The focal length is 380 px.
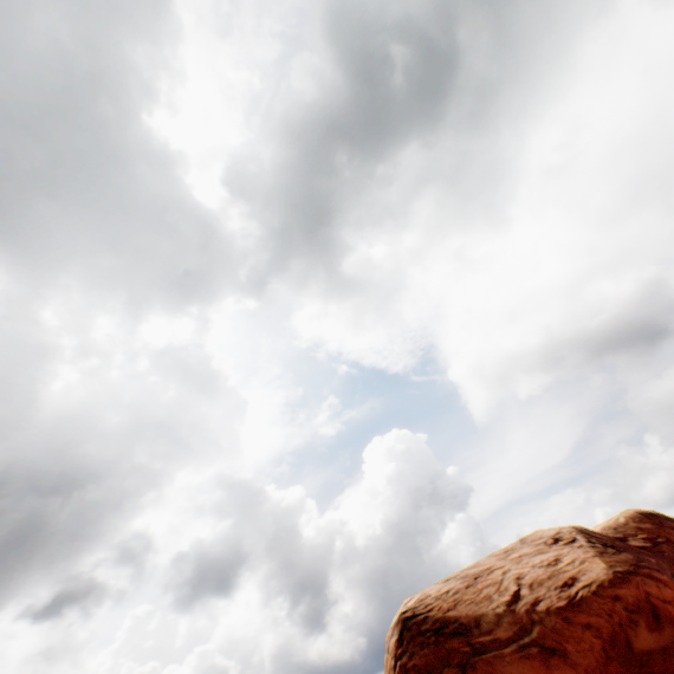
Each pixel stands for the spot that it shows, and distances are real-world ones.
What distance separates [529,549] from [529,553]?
0.73 meters

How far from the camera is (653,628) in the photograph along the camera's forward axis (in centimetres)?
1055

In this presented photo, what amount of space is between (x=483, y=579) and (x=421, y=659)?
3596 millimetres

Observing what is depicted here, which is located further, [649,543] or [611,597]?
[649,543]

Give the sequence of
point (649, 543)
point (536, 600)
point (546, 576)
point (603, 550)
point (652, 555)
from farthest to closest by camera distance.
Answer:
point (649, 543) > point (652, 555) > point (603, 550) > point (546, 576) > point (536, 600)

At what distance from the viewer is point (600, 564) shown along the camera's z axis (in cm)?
1231

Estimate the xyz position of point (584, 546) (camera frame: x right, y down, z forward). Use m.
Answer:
(9.39, 7.91, 13.92)

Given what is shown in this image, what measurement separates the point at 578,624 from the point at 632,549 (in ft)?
24.1

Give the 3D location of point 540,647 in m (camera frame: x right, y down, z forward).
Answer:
(5.78, 8.72, 10.48)

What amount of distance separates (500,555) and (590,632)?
6419 millimetres

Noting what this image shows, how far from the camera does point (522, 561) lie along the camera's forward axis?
47.8ft

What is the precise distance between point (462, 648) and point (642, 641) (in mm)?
4958

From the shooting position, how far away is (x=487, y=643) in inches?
438

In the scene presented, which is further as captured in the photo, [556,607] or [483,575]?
[483,575]

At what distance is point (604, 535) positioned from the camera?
688 inches

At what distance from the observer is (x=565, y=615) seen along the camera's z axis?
35.9ft

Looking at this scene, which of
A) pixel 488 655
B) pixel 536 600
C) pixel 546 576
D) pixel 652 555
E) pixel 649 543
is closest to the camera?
pixel 488 655

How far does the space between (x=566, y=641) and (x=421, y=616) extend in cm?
437

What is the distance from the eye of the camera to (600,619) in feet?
34.5

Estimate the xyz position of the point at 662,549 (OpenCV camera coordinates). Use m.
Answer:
(14.61, 9.49, 16.38)

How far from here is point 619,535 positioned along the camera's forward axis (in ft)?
59.6

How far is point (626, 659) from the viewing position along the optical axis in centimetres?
1016

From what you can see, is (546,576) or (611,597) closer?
(611,597)
